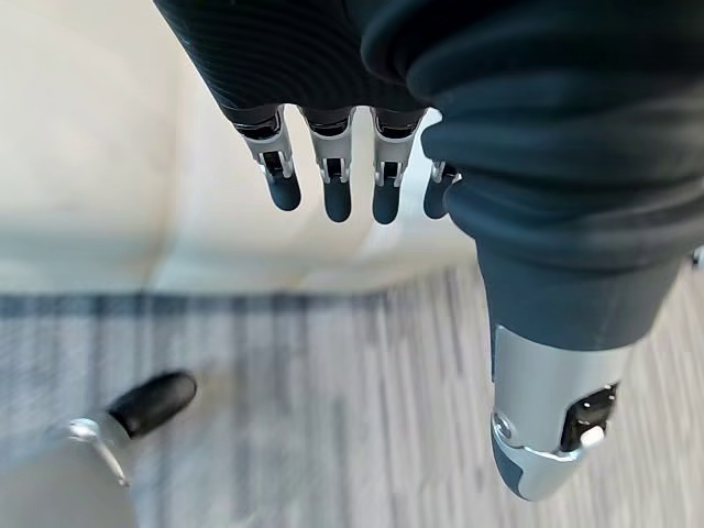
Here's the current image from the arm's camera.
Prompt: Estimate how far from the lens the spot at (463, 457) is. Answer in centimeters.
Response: 87.6 cm

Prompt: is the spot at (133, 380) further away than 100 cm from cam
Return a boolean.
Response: False

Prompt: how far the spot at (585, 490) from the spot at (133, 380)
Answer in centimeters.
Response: 137.7 cm

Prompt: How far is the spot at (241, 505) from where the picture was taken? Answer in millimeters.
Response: 583 mm

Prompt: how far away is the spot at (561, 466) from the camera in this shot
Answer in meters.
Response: 0.072 m

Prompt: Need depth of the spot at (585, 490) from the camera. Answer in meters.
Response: 1.145 m

